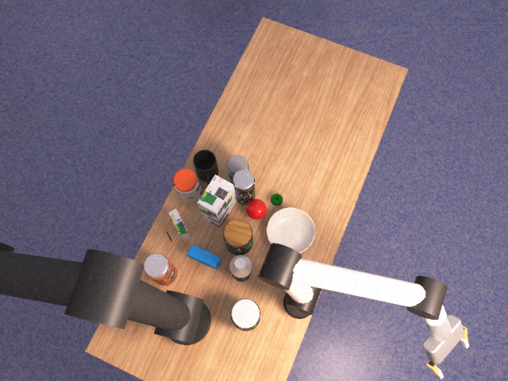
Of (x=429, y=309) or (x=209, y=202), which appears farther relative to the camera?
(x=209, y=202)

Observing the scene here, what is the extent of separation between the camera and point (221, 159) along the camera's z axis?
1.538 metres

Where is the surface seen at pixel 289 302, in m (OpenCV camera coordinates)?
(0.089, 0.283, 1.192)

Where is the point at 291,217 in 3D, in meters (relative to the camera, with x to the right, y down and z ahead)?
(0.117, 0.085, 1.461)

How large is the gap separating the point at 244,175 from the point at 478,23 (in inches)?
79.84

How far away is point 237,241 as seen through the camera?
1318 millimetres

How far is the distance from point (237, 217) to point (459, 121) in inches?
60.67

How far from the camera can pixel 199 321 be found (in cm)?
132.8

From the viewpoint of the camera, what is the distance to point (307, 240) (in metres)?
1.431

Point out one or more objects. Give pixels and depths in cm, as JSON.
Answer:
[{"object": "mug", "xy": [205, 163], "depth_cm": 152.9}, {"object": "jar", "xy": [160, 269], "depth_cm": 127.0}]

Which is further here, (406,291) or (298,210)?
(298,210)

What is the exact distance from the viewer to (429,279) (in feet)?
3.396

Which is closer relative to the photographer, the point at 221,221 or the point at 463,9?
the point at 221,221

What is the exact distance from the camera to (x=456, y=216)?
2.274m

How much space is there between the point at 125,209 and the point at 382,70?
1.363 metres

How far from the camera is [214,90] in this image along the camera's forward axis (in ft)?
8.259

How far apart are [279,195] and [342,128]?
325 millimetres

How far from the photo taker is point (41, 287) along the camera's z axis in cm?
81.0
